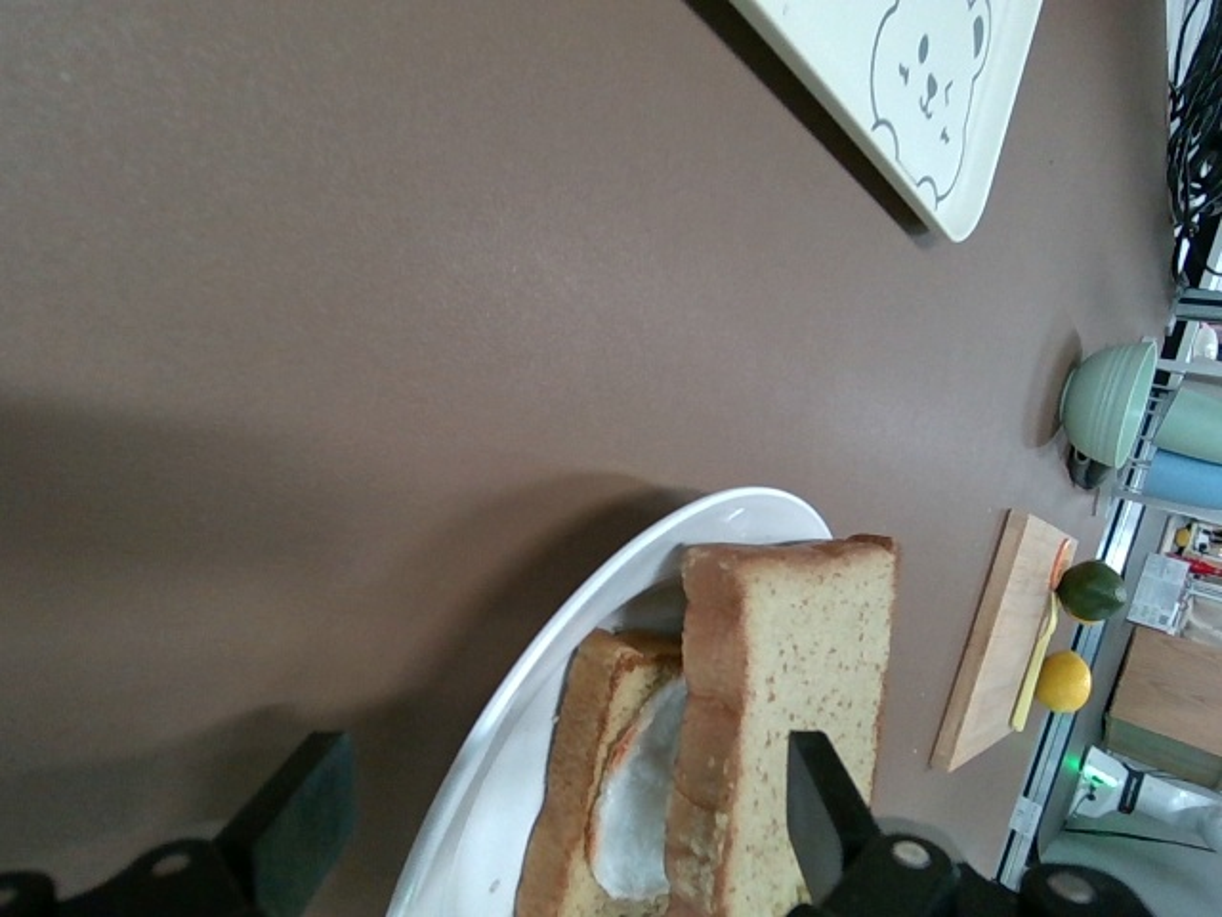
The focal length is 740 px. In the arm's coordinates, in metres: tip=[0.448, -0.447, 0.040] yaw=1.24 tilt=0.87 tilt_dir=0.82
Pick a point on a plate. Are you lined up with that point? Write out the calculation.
Plate: at (489, 831)
Where the gripper would land if lowered straight down: (452, 663)
Gap right in the image ≈ 0.001 m
Gap up in the image ≈ -0.057 m
Image right, in the arm's axes = (cos(yaw), sin(yaw)) = (cos(1.24), sin(1.24)) = (0.325, 0.946)
Image up, in the arm's axes = (-sin(yaw), cos(yaw)) = (-0.946, 0.325)
Move = gap right * image right + gap up * image up = 0.001 * (0.325, 0.946) + (-0.057) * (-0.946, 0.325) = (0.054, -0.018) m
Target = tip + move = (0.448, -0.447) + (0.054, -0.018) = (0.502, -0.465) m
Length of the move = sqrt(0.054^2 + (-0.018)^2) = 0.057 m
Lined up (within 0.02 m)? 0.057 >= 0.02, so no
